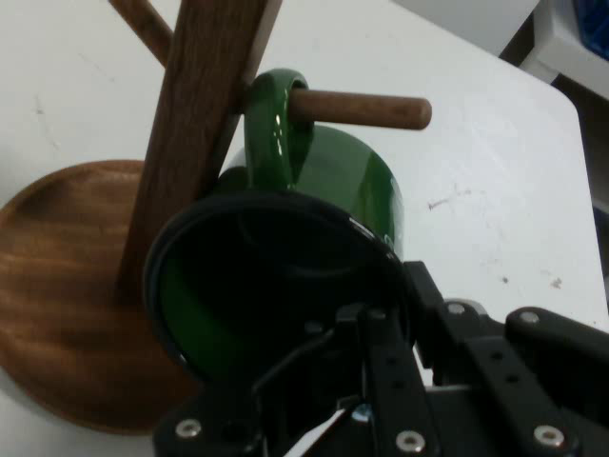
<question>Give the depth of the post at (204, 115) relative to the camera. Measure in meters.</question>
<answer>Estimated at 0.166 m.</answer>
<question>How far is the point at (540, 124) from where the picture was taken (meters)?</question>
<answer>That's 0.561 m.</answer>
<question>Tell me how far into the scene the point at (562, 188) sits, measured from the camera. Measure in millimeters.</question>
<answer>Estimated at 504 mm.</answer>
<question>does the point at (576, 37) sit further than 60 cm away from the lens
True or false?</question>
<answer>true</answer>
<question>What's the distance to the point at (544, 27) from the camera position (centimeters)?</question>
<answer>About 96.7 cm.</answer>
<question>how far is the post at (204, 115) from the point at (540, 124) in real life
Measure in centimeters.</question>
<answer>Close to 47.6 cm.</answer>
